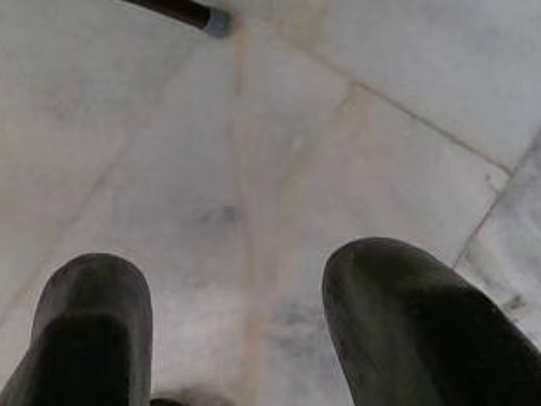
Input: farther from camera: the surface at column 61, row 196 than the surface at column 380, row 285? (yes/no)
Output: yes
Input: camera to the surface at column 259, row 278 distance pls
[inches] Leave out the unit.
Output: 25.8
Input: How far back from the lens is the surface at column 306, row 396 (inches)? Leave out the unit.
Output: 25.2
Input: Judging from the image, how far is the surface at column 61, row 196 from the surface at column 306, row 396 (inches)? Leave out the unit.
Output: 11.6
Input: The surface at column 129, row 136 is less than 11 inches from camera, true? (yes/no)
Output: no
